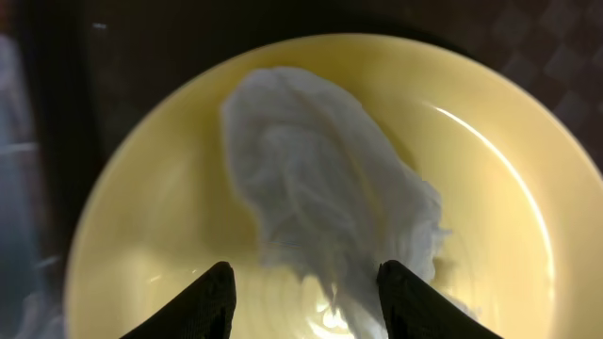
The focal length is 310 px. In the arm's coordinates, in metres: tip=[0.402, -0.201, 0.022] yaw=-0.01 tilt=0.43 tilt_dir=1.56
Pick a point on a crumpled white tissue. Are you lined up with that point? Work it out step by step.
Crumpled white tissue: pixel (320, 188)
Where the gripper would land: (301, 267)
Gap right in the picture ≈ 0.006 m
Gap up in the picture ≈ 0.028 m
Picture right, in the arm's axes = (cos(yaw), sin(yaw)) = (cos(-0.01), sin(-0.01)) = (1.000, -0.010)
Picture up, in the arm's axes = (-sin(yaw), cos(yaw)) = (0.010, 1.000)
Move = gap right × picture right + gap up × picture up = 0.006 × (1.000, -0.010) + 0.028 × (0.010, 1.000) = (0.006, 0.028) m
Goal = tip + move = (0.402, -0.201) + (0.006, 0.028) = (0.408, -0.173) m
Distance to move = √(0.006² + 0.028²) = 0.029 m
Lined up (within 0.02 m)? 0.029 ≥ 0.02, so no
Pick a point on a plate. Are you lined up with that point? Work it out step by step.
Plate: pixel (141, 207)
Where the gripper would land: (301, 267)
Gap right in the picture ≈ -0.054 m
Gap up in the picture ≈ 0.020 m
Picture right, in the arm's axes = (cos(yaw), sin(yaw)) = (cos(-0.01), sin(-0.01)) = (1.000, -0.010)
Picture up, in the arm's axes = (-sin(yaw), cos(yaw)) = (0.010, 1.000)
Move = gap right × picture right + gap up × picture up = -0.054 × (1.000, -0.010) + 0.020 × (0.010, 1.000) = (-0.054, 0.021) m
Goal = tip + move = (0.402, -0.201) + (-0.054, 0.021) = (0.348, -0.180) m
Distance to move = √((-0.054)² + 0.021²) = 0.058 m
Lined up (within 0.02 m)? 0.058 ≥ 0.02, so no
